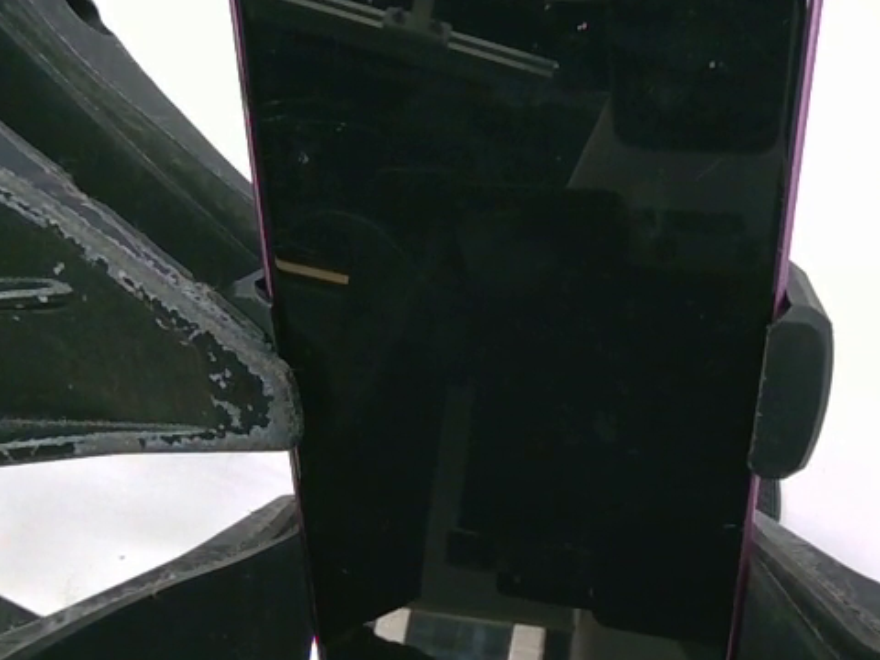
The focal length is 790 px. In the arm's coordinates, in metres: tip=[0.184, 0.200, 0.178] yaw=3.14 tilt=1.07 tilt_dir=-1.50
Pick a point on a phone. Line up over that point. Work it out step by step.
Phone: at (525, 147)
Where the gripper would land: (519, 524)
Offset right in the image ≈ 0.009 m
Offset up in the image ≈ 0.041 m
Image right, in the arm's axes = (cos(yaw), sin(yaw)) = (cos(3.14), sin(3.14)) = (-1.000, 0.002)
Image up, in the arm's axes = (-sin(yaw), cos(yaw)) = (-0.002, -1.000)
Move = offset right × image right + offset up × image up = 0.009 × (-1.000, 0.002) + 0.041 × (-0.002, -1.000) = (-0.009, -0.041) m
Goal = tip + move = (0.184, 0.200) + (-0.009, -0.041) = (0.175, 0.159) m
Length of the move = √((-0.009)² + (-0.041)²) = 0.042 m
Lined up before moving (within 0.02 m)? 0.042 ≥ 0.02, so no
